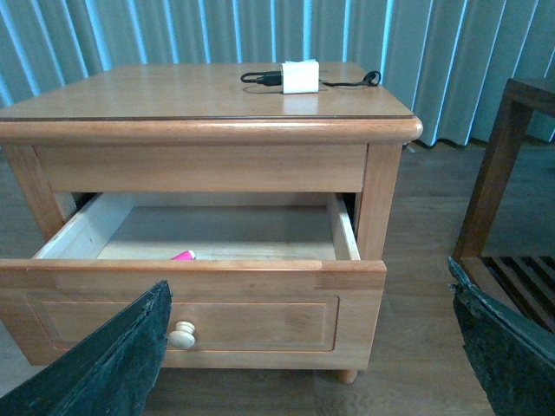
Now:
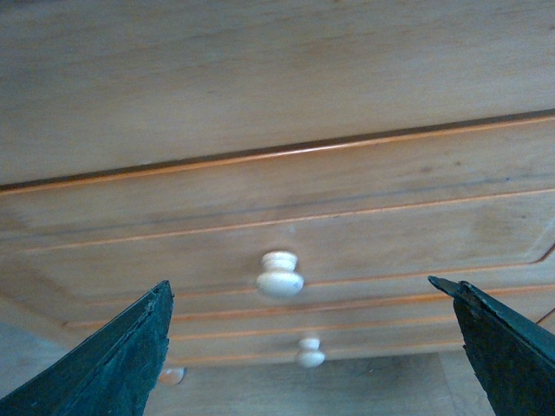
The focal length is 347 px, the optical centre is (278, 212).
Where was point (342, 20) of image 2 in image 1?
[231, 157]
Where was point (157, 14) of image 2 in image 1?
[191, 149]
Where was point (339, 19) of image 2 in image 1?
[230, 157]
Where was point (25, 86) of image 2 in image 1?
[154, 158]
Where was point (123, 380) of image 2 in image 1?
on the gripper
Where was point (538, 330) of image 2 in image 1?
on the gripper
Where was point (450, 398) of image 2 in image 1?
[314, 399]
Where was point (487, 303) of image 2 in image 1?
on the gripper
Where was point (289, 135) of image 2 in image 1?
[218, 184]
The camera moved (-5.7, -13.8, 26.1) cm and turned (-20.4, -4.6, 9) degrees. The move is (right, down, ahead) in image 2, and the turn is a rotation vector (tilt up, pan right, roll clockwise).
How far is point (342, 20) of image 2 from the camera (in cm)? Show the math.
Same point in image 1: (231, 157)
Lens distortion: small
Without the rotation = (231, 157) rotated by (20.4, 4.6, -9) degrees = (236, 26)
Disparity in x = 236 − 342 = -106 px
Pixels from centre = 236 − 278 = -42 px
Depth = (focal length × move right − pixels from centre × move ahead) ÷ disparity = (347 × (-5.7) − (-42) × 26.1) ÷ (-106) = (-1977.9 − (-1096.2)) ÷ (-106) = -881.7 ÷ (-106) = 8.3 cm
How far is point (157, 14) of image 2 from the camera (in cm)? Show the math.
Same point in image 1: (191, 149)
Lens distortion: small
Without the rotation = (191, 149) rotated by (20.4, 4.6, -9) degrees = (191, 24)
Disparity in x = 191 − 157 = 34 px
Pixels from centre = 191 − 278 = -87 px
Depth = (focal length × move right − pixels from centre × move ahead) ÷ disparity = (347 × (-5.7) − (-87) × 26.1) ÷ 34 = (-1977.9 − (-2270.7)) ÷ 34 = 292.8 ÷ 34 = 8.6 cm
